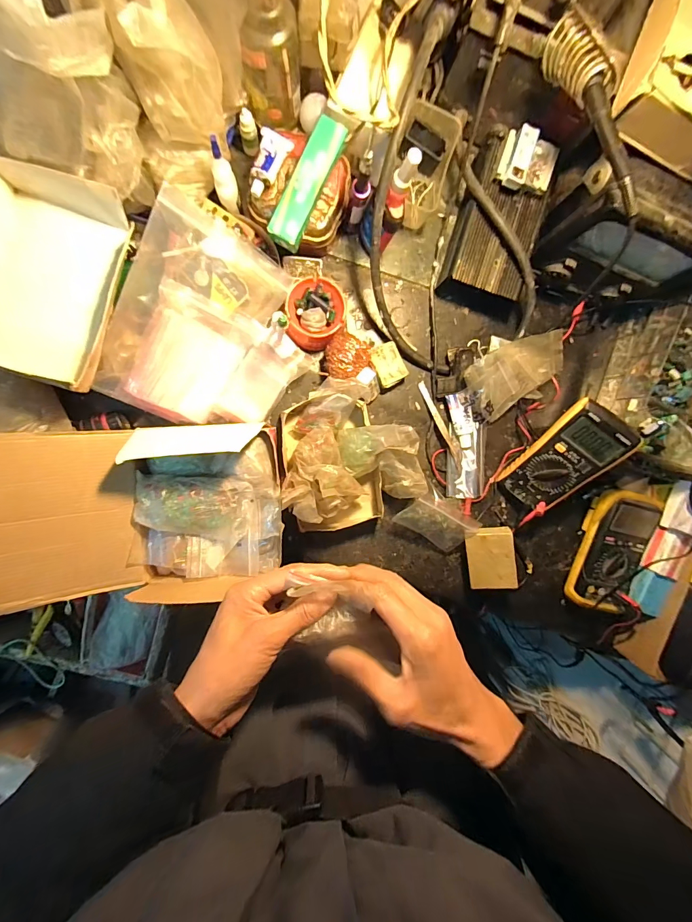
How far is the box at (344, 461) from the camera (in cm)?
50.5
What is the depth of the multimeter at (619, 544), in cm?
58.8
